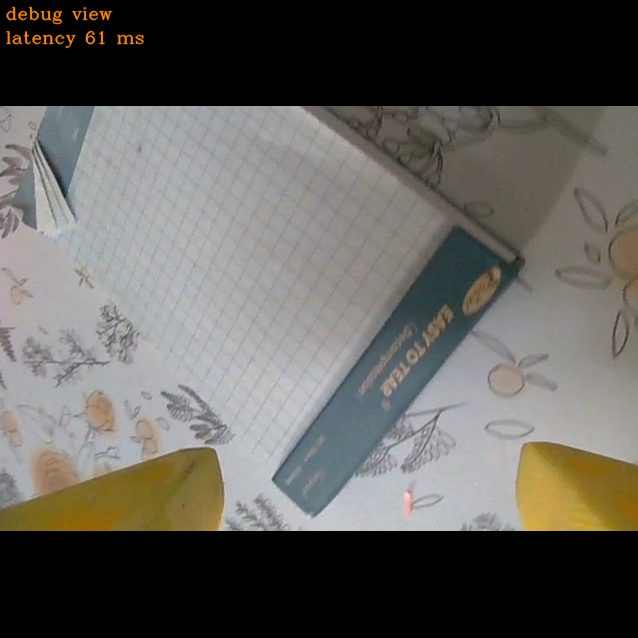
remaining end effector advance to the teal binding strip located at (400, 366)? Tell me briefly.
4.0 cm in the pointing direction.
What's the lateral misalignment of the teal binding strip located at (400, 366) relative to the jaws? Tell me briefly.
Something like 0.8 cm to the right.
